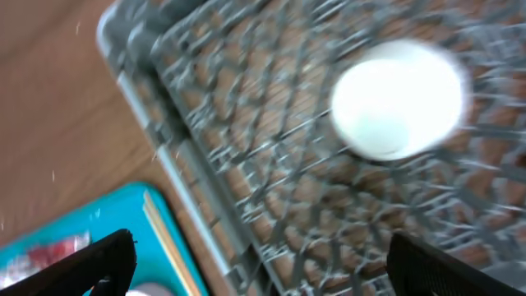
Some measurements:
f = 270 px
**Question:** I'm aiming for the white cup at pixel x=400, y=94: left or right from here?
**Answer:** The white cup at pixel x=400, y=94? right.

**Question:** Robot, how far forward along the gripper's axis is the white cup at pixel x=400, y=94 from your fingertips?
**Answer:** 155 mm forward.

